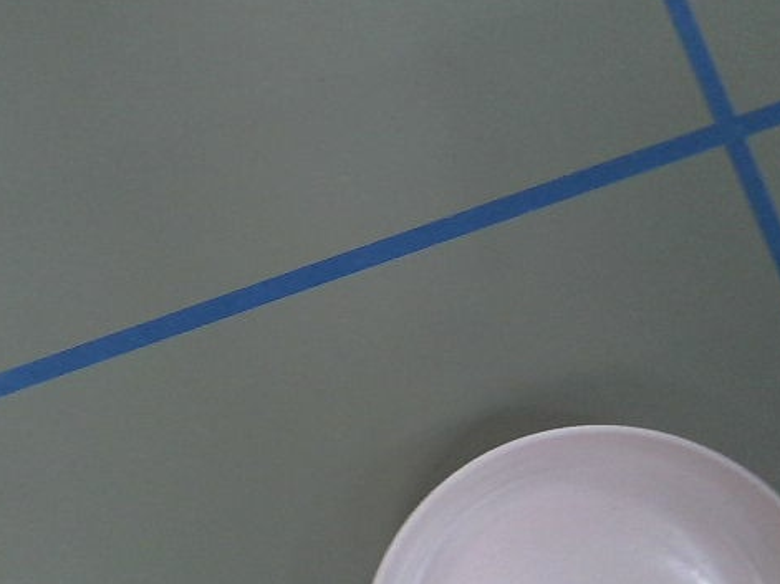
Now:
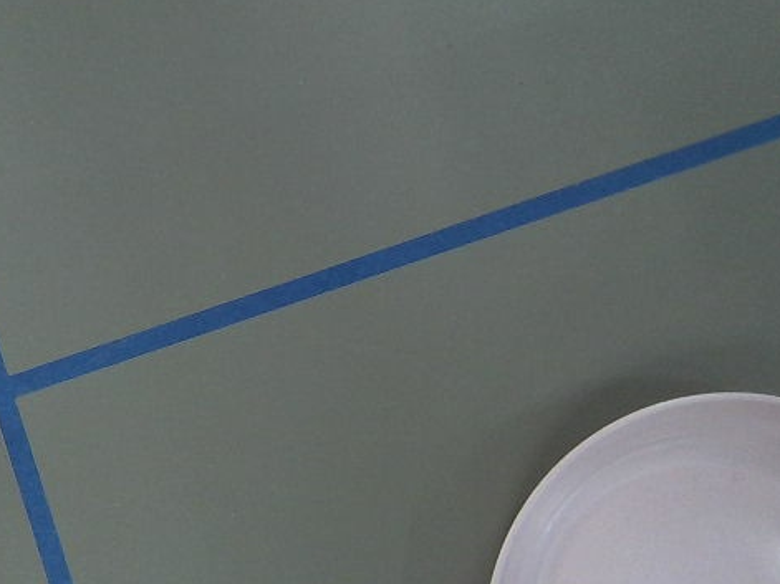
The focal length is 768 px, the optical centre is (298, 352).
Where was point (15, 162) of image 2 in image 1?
out of view
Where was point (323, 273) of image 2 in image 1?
[200, 305]
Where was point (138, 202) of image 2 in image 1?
[14, 236]
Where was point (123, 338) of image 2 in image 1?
[0, 373]
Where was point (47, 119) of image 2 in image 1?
out of view
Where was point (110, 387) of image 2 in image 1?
out of view
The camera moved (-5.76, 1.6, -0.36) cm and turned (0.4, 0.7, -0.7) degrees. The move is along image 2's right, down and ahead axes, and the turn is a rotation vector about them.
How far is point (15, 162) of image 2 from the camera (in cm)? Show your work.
Same point in image 1: out of view, so can't triangulate
Depth by eye ≈ 34.6 cm
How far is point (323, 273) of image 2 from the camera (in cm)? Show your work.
Same point in image 1: (200, 305)
Lens distortion: small
With the camera's turn undone = (200, 305) rotated by (-0.4, -0.7, 0.7) degrees = (191, 309)
Shift in x = 191 - 323 = -132 px
Pixels from centre = 191 - 298 = -107 px
Depth = (focal length × move right - pixels from centre × move ahead) / shift = (768 × (-5.76) - (-107) × (-0.36)) / (-132) = (-4423.68 - 38.52) / (-132) = -4462.2 / (-132) = 33.8 cm
